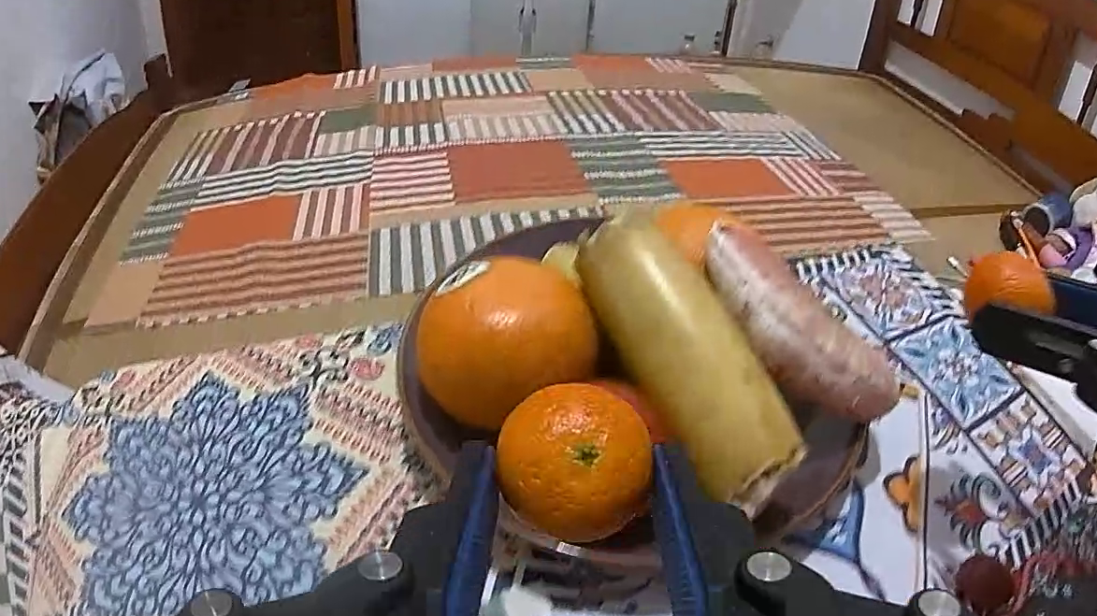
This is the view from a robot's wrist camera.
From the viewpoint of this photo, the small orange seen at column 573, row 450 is 10.9 centimeters away.
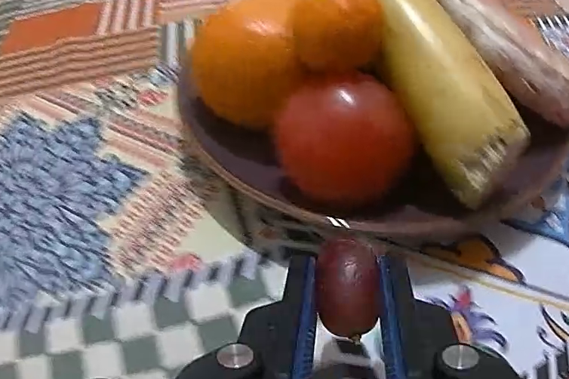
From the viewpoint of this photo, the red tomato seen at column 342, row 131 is 14.9 centimeters away.
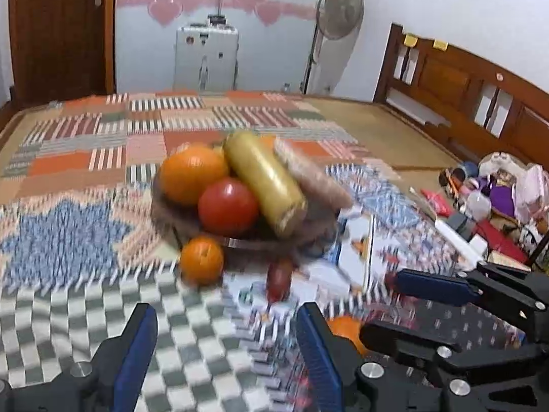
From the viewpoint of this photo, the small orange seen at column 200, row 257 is 23.2 centimeters away.
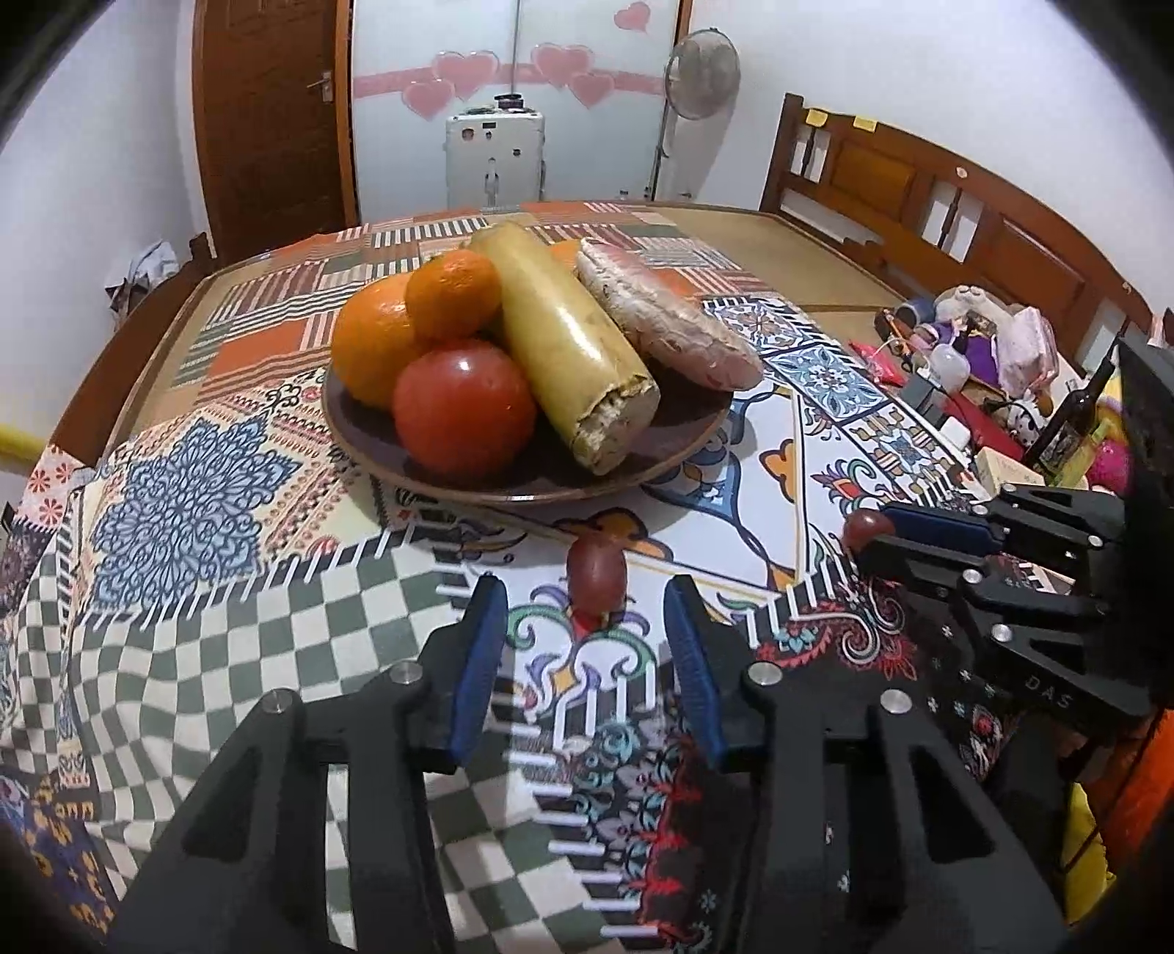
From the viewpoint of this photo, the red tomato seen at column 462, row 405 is 13.3 centimeters away.
